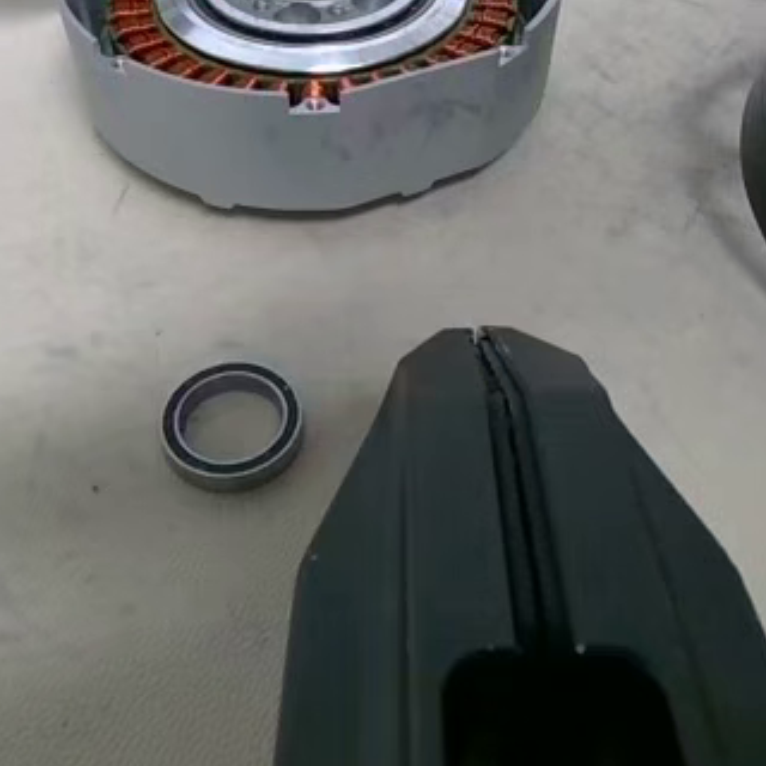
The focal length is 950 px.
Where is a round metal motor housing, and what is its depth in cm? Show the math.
Location: (415, 130)
Edges: (68, 29), (554, 29)
Span in pixels = 554 - 68 = 486 px
Actual span: about 8.4 cm
Depth = focal length * actual span / span in pixels = 950 * 8.4 / 486 = 16.4 cm
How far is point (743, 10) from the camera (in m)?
0.22
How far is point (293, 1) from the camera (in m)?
0.17
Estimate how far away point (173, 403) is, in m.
0.14
